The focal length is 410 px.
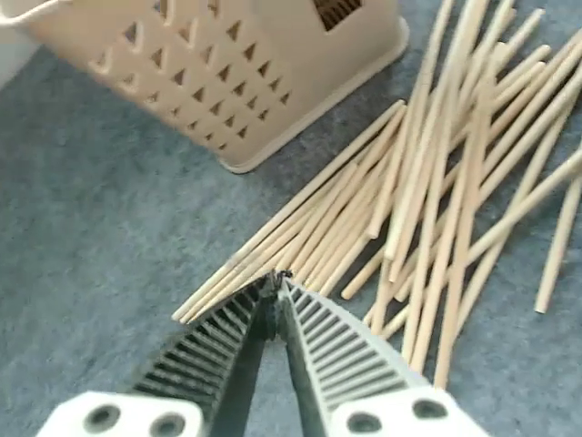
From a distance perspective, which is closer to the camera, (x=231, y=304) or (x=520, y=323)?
(x=231, y=304)

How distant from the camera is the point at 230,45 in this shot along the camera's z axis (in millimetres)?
183

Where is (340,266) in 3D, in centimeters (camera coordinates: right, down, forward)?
(2.8, 2.7, 22.6)

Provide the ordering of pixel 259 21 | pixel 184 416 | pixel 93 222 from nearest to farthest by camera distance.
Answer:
pixel 184 416 < pixel 259 21 < pixel 93 222

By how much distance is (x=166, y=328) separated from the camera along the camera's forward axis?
27.0 cm

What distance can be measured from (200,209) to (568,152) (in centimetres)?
21.5

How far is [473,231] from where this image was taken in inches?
8.35

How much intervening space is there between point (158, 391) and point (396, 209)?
15.9 cm

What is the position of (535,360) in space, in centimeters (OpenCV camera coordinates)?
(11.3, 6.6, 19.1)

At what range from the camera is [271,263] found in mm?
247

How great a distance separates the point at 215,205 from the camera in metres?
0.277

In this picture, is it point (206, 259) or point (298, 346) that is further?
point (206, 259)

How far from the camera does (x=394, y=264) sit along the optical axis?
0.683 ft

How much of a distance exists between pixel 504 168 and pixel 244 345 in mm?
169

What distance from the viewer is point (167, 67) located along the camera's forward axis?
17.7 centimetres

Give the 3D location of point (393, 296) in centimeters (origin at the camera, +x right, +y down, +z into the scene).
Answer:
(5.4, 4.2, 21.7)

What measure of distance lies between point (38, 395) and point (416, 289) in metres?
0.279

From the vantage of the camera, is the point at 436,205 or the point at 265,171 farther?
the point at 265,171

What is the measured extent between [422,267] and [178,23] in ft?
0.509

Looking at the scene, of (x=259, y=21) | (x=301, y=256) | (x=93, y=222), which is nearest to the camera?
(x=259, y=21)

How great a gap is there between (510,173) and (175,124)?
0.173 meters

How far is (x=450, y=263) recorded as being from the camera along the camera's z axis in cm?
20.8

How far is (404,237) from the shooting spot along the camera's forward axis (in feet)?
0.683
